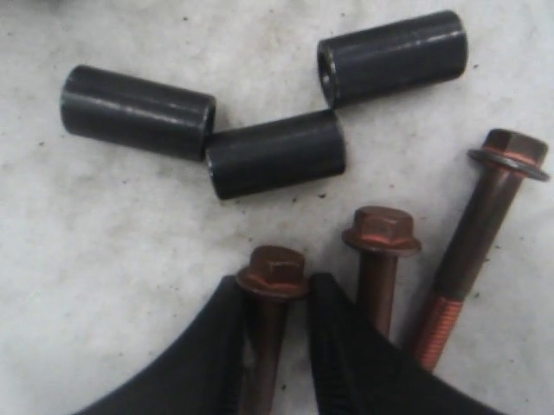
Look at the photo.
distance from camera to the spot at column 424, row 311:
12.0 cm
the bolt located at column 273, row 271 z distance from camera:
10.3 cm
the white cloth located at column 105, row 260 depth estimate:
11.8 cm
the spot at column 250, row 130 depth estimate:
10.5 cm
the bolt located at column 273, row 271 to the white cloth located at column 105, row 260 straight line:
4.9 cm
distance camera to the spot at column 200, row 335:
8.4 cm
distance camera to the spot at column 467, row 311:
12.6 cm
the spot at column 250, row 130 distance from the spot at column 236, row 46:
2.6 cm
